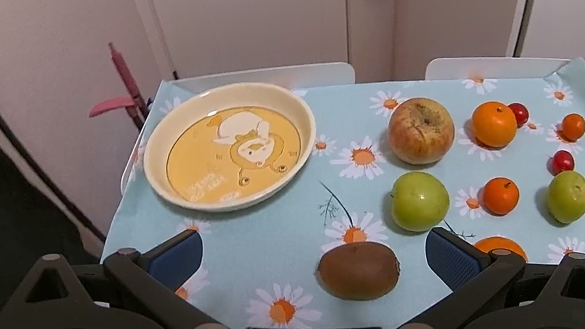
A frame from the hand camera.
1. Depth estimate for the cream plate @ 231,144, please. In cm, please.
41.3 centimetres
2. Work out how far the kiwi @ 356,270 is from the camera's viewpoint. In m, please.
0.262 metres
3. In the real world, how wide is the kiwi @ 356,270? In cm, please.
6.7 centimetres
